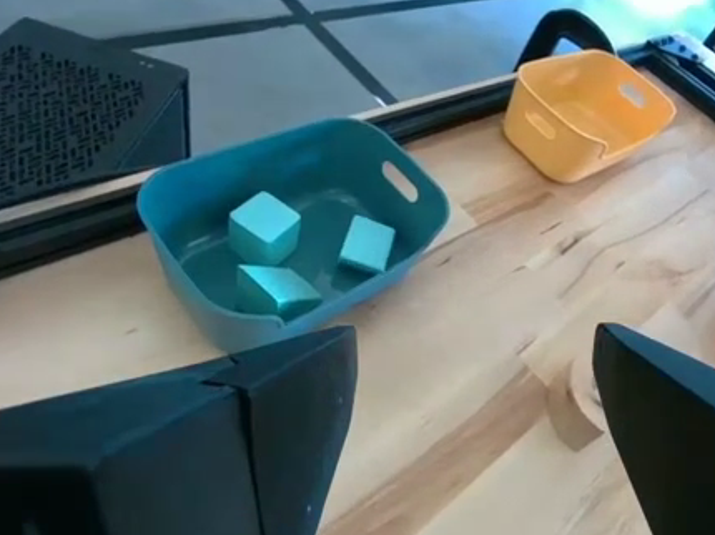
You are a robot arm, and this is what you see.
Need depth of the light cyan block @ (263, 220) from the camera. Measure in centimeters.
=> About 30.8 centimeters from the camera.
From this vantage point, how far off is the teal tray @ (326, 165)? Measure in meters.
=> That's 0.356 meters.
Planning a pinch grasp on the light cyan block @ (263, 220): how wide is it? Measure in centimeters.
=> I'd estimate 4.0 centimeters.
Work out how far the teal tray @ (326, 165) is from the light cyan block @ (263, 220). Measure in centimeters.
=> About 6.8 centimeters.
